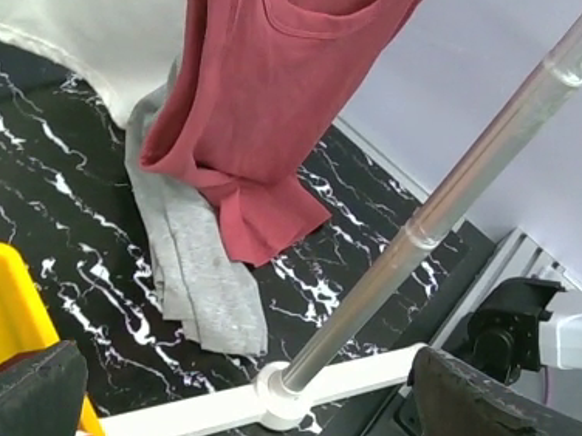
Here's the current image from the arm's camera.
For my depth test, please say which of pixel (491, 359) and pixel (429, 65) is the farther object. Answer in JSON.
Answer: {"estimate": "pixel (429, 65)"}
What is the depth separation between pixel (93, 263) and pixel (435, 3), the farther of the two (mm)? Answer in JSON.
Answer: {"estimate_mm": 249}
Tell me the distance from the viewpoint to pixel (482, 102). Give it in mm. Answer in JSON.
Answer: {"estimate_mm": 840}
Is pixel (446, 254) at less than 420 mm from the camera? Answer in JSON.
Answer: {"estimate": false}
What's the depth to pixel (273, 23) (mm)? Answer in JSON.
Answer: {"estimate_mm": 427}
